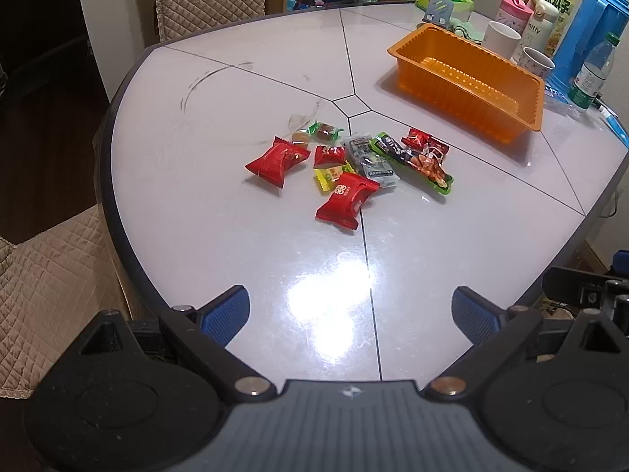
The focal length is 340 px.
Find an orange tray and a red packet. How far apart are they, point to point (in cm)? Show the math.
Orange tray: at (485, 80), depth ≈ 62.0 cm
Red packet: at (283, 155), depth ≈ 38.2 cm
Difference across the image ≈ 41.0 cm
Depth difference = 62.0 - 38.2 = 23.8 cm
Straight-line distance = √(difference across the image² + depth difference²) = √(41.0² + 23.8²) = 47.4 cm
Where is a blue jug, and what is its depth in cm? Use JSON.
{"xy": [605, 11], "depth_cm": 48.9}
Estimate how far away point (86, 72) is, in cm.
147.4
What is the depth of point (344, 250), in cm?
36.3
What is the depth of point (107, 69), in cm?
113.9
